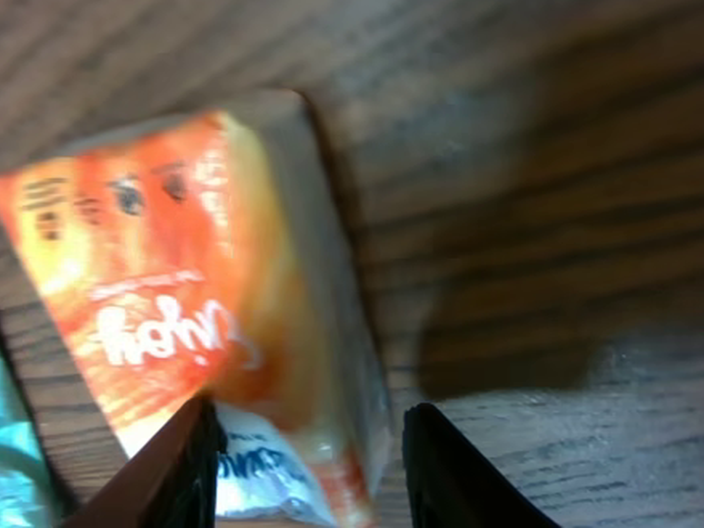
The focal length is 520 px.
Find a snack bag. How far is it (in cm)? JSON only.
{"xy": [193, 280], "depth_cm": 8.0}
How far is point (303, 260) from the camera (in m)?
0.080
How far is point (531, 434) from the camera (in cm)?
9.8
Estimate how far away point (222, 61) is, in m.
0.093
